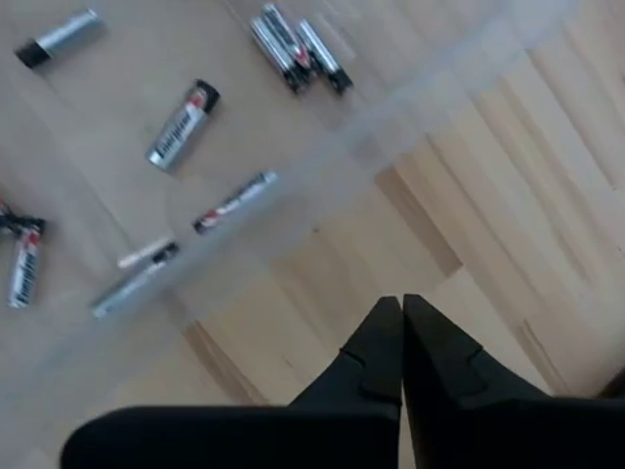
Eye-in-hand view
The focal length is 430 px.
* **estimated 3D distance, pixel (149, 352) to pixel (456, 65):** 9 inches
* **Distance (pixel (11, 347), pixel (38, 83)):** 5 inches
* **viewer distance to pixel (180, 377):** 9 inches
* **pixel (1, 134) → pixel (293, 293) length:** 6 inches
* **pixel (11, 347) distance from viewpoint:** 9 inches
